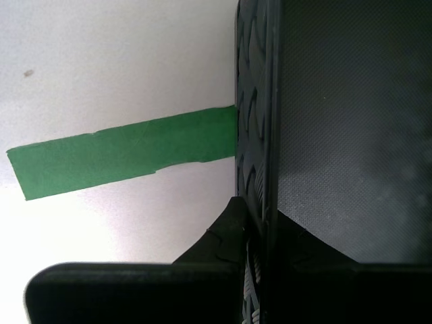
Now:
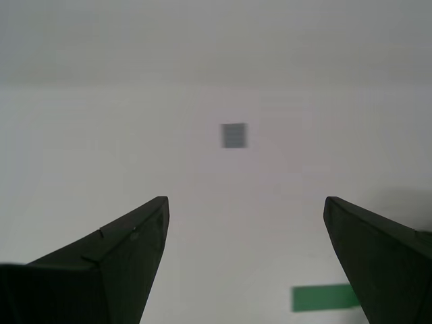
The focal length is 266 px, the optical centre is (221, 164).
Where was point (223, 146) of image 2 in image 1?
out of view
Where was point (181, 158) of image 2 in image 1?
out of view
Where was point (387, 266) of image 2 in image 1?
on the gripper
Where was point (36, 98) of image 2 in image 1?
out of view
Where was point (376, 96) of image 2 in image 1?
out of view
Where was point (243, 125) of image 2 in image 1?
out of view
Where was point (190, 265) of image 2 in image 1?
out of view
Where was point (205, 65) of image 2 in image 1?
out of view
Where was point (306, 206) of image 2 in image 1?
out of view
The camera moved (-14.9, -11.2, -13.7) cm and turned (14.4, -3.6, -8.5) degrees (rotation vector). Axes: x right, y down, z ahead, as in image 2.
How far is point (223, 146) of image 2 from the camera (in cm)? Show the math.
Same point in image 1: out of view, so can't triangulate
Depth by eye ≈ 25.6 cm
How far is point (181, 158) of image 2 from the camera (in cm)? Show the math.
Same point in image 1: out of view, so can't triangulate
Depth by eye ≈ 25.3 cm
